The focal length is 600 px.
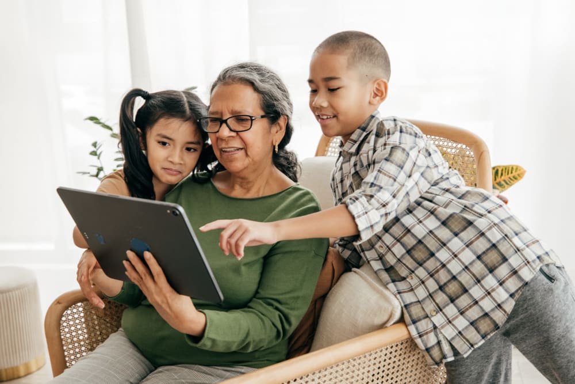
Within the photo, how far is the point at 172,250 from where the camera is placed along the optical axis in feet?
3.37

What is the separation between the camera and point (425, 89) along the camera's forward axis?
2822 millimetres

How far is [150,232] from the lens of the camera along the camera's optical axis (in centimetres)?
103

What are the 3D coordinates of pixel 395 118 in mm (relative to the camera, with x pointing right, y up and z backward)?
(256, 174, -1416)

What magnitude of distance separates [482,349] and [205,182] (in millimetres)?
786

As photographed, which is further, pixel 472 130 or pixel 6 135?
pixel 6 135

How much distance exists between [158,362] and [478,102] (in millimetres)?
1988

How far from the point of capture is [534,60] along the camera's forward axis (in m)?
2.68

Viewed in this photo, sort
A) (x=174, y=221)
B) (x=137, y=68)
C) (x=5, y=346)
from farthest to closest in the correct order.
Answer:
1. (x=137, y=68)
2. (x=5, y=346)
3. (x=174, y=221)

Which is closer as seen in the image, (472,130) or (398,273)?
(398,273)

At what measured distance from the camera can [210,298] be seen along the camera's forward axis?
3.51 feet

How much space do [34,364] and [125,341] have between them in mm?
1395

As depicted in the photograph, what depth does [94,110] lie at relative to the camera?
3.29 m

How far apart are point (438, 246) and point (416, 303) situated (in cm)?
14

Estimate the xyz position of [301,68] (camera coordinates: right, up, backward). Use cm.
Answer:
(7, 61, -294)

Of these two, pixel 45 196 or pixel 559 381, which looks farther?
pixel 45 196

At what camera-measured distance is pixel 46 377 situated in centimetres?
256

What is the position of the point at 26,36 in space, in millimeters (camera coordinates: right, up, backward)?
(-1422, 847, -3248)

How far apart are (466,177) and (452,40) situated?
121cm

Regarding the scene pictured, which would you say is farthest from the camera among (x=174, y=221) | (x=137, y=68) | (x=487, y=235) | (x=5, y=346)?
(x=137, y=68)

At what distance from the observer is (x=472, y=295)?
4.24 ft

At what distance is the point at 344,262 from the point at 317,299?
0.12 metres

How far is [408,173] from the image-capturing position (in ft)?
4.30
